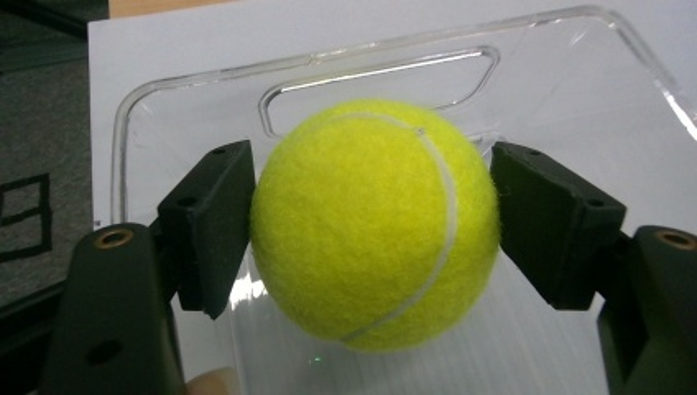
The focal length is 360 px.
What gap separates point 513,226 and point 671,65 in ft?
0.66

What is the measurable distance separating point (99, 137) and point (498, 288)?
0.663 feet

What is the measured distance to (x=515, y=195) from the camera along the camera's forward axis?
95 millimetres

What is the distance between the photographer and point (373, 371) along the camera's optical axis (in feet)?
0.45

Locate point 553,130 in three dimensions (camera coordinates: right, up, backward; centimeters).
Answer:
(10.6, 3.5, -18.4)

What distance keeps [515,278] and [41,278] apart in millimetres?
1027

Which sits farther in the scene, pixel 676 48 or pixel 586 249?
pixel 676 48

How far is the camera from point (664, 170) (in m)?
0.18

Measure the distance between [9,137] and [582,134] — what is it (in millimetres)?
1289

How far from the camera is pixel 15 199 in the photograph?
882 millimetres

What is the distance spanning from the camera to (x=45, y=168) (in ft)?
2.99

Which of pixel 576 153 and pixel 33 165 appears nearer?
pixel 576 153

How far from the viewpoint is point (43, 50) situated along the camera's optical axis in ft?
3.46

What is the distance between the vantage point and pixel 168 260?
74 mm

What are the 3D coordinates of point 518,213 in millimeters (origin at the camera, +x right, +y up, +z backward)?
(45, -4, -93)

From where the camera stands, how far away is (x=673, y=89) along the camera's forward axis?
20.1cm

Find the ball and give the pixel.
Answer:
(373, 223)

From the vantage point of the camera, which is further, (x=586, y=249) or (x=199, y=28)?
(x=199, y=28)
